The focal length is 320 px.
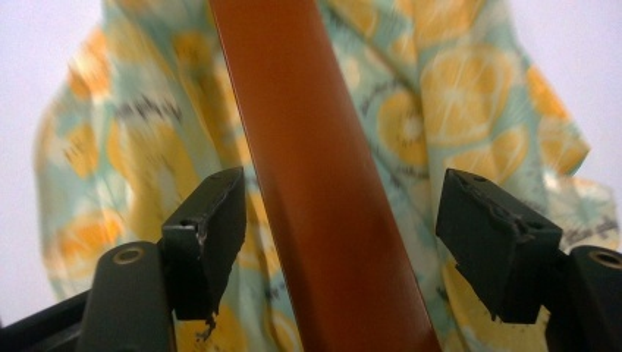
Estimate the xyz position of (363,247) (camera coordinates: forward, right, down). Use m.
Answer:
(0.123, 0.021, 0.027)

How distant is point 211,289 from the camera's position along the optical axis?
72 millimetres

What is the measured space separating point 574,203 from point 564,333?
90 mm

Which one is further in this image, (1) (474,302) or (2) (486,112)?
(2) (486,112)

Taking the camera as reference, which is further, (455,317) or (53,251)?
(53,251)

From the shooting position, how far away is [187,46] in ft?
0.552

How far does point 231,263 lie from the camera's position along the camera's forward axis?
3.37 inches

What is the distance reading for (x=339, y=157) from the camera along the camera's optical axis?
0.428ft

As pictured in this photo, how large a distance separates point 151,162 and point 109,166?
0.075 metres

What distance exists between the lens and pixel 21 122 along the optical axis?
0.175 m

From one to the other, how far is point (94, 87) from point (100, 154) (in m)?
0.042

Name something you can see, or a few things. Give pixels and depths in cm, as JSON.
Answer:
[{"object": "bar", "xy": [323, 206], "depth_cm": 12.5}]

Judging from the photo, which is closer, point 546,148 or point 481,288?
point 481,288

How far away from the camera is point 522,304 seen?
7.0cm

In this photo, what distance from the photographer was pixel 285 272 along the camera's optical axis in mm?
120

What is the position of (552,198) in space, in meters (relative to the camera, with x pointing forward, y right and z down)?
(0.125, 0.096, 0.009)

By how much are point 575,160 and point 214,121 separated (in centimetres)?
19.2

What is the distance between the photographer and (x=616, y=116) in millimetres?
230
